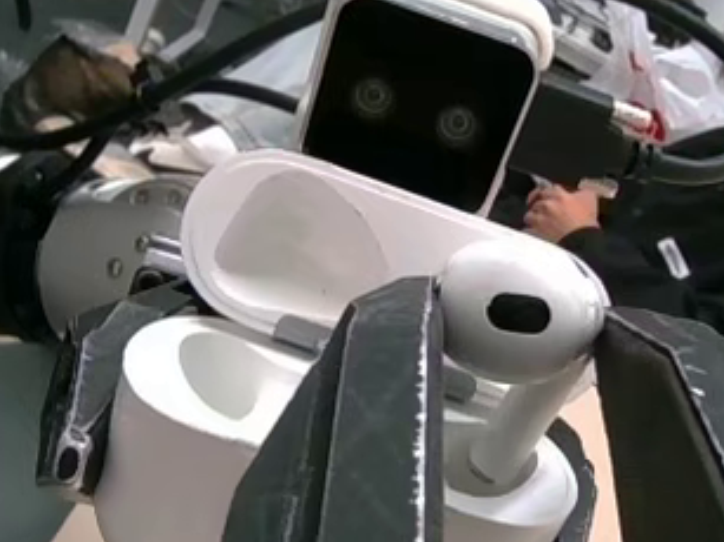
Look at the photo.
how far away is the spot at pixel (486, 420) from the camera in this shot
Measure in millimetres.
115
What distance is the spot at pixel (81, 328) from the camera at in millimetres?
137
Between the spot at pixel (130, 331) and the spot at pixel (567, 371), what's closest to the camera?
spot at pixel (567, 371)
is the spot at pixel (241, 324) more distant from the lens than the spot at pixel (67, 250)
no
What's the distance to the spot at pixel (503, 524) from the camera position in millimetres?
113
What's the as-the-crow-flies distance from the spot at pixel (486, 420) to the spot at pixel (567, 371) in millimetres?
15
